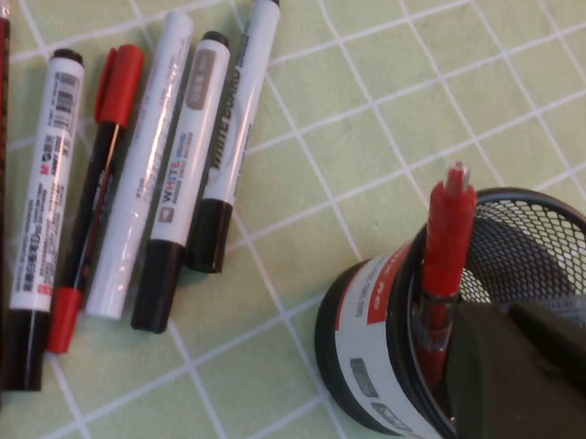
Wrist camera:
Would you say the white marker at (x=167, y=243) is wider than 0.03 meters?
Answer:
No.
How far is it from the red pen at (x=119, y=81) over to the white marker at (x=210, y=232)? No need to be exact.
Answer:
0.08 meters.
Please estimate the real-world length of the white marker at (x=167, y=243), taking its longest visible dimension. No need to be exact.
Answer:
0.14 meters.
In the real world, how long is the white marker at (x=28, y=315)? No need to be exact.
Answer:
0.14 meters.
